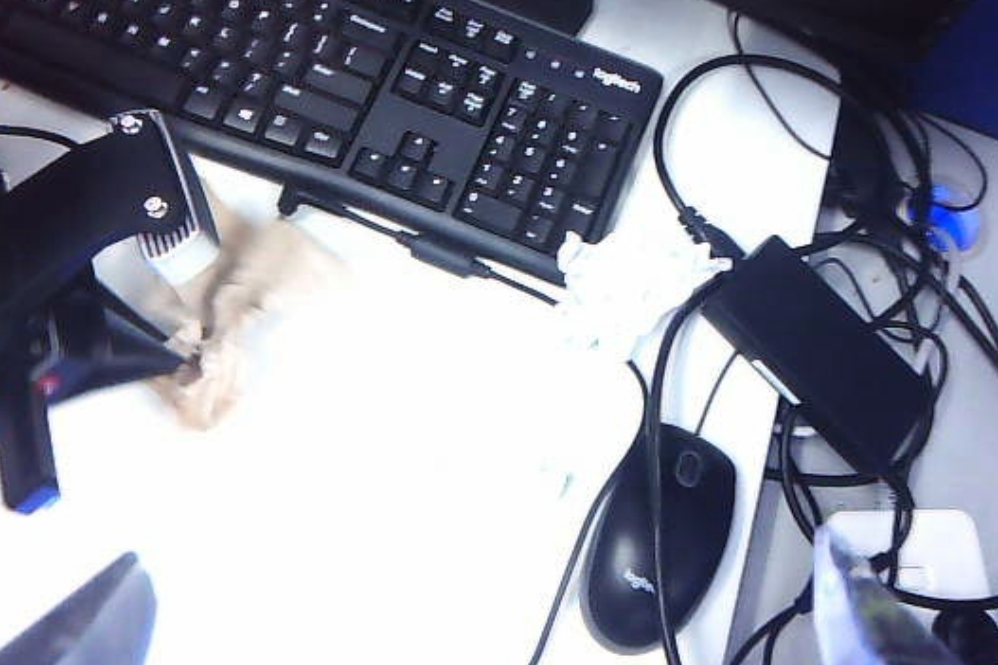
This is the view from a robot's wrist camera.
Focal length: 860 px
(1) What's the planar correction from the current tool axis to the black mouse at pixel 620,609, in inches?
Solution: 1.2 in right / 11.0 in down
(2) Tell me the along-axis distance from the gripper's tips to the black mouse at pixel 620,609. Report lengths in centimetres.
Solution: approximately 18.8 cm
